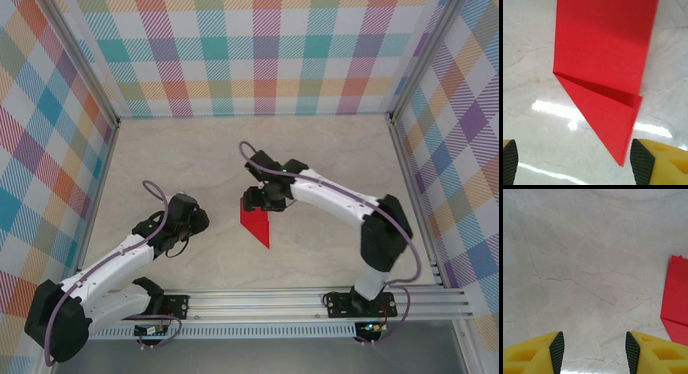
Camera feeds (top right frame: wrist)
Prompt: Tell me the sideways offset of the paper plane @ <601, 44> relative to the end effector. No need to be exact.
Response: 1 inch to the right.

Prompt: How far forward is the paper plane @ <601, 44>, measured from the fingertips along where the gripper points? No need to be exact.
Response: 4 inches.

